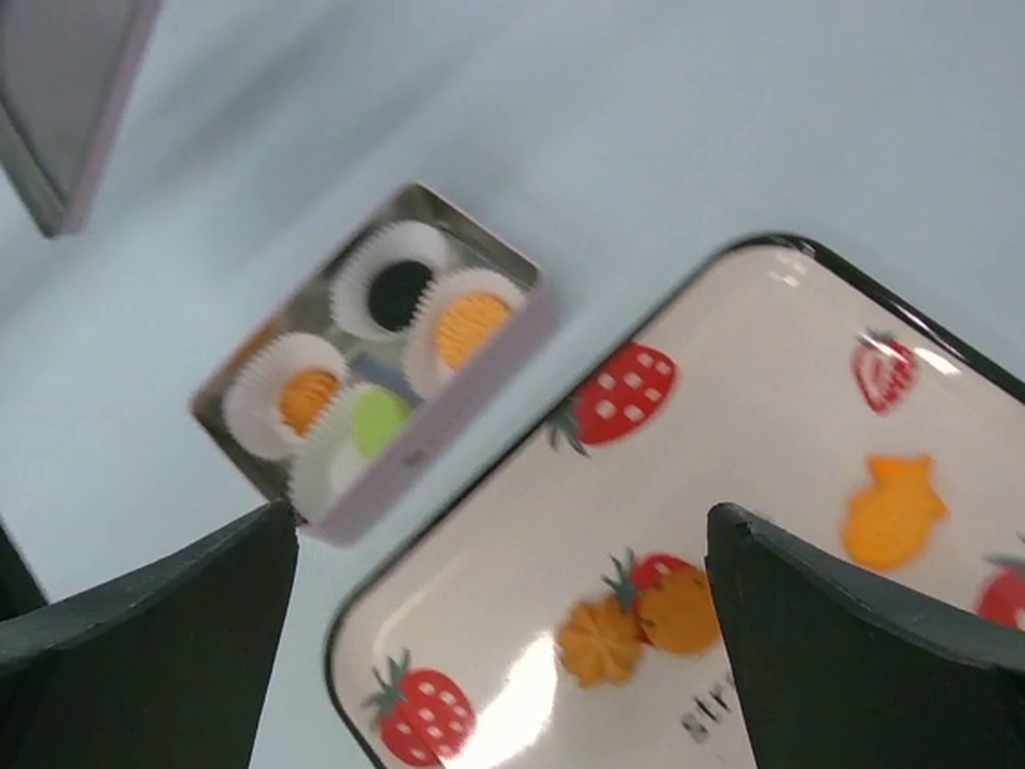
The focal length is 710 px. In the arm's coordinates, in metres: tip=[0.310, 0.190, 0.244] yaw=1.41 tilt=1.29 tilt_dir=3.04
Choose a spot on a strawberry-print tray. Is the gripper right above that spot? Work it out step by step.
Strawberry-print tray: pixel (529, 677)
Going straight down, the gripper lands at: (590, 638)
Offset right in the image ≈ -0.033 m
Offset up in the image ≈ -0.017 m
Image right, in the arm's axes = (cos(yaw), sin(yaw)) = (cos(1.41), sin(1.41)) = (0.160, 0.987)
Image up, in the arm's axes = (-sin(yaw), cos(yaw)) = (-0.987, 0.160)
Move = offset right × image right + offset up × image up = -0.033 × (0.160, 0.987) + (-0.017) × (-0.987, 0.160) = (0.011, -0.035) m
Goal = tip + move = (0.310, 0.190) + (0.011, -0.035) = (0.321, 0.155) m
Length of the move = √(0.011² + (-0.035)²) = 0.037 m
Lined up (within 0.02 m)? 0.037 ≥ 0.02, so no
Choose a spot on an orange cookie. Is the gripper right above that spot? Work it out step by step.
Orange cookie: pixel (890, 518)
Going straight down, the gripper lands at: (590, 638)
Offset right in the image ≈ 0.144 m
Offset up in the image ≈ 0.050 m
Image right, in the arm's axes = (cos(yaw), sin(yaw)) = (cos(1.41), sin(1.41)) = (0.160, 0.987)
Image up, in the arm's axes = (-sin(yaw), cos(yaw)) = (-0.987, 0.160)
Move = offset right × image right + offset up × image up = 0.144 × (0.160, 0.987) + 0.050 × (-0.987, 0.160) = (-0.026, 0.150) m
Goal = tip + move = (0.310, 0.190) + (-0.026, 0.150) = (0.284, 0.340) m
Length of the move = √((-0.026)² + 0.150²) = 0.152 m
Lined up (within 0.02 m)? 0.152 ≥ 0.02, so no
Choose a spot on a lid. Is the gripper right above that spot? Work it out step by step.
Lid: pixel (40, 67)
Going straight down, the gripper lands at: (590, 638)
Offset right in the image ≈ -0.216 m
Offset up in the image ≈ 0.228 m
Image right, in the arm's axes = (cos(yaw), sin(yaw)) = (cos(1.41), sin(1.41)) = (0.160, 0.987)
Image up, in the arm's axes = (-sin(yaw), cos(yaw)) = (-0.987, 0.160)
Move = offset right × image right + offset up × image up = -0.216 × (0.160, 0.987) + 0.228 × (-0.987, 0.160) = (-0.260, -0.177) m
Goal = tip + move = (0.310, 0.190) + (-0.260, -0.177) = (0.050, 0.013) m
Length of the move = √((-0.260)² + (-0.177)²) = 0.315 m
Lined up (within 0.02 m)? 0.315 ≥ 0.02, so no
